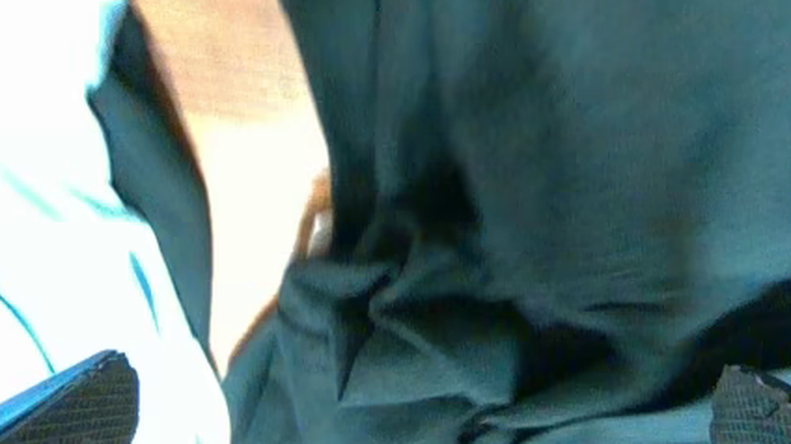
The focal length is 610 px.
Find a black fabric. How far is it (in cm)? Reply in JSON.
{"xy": [159, 187], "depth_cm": 18.4}
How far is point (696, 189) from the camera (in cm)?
17.1
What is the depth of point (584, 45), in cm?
15.5
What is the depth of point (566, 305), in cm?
19.5
